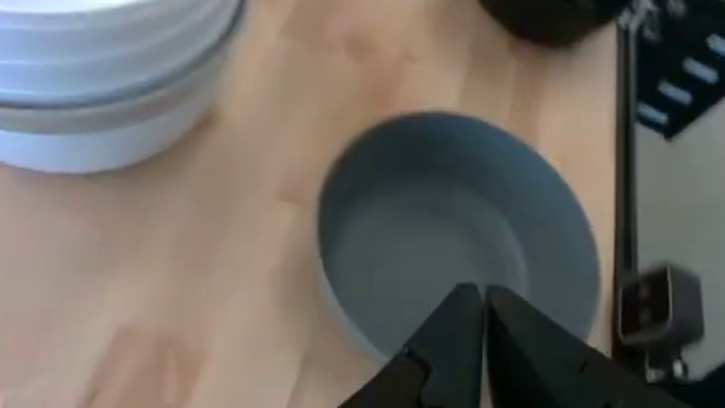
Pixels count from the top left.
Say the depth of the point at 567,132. Approx. 434 millimeters.
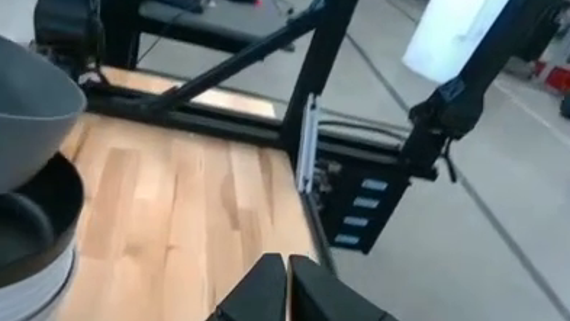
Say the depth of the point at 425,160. Approx. 822 millimeters.
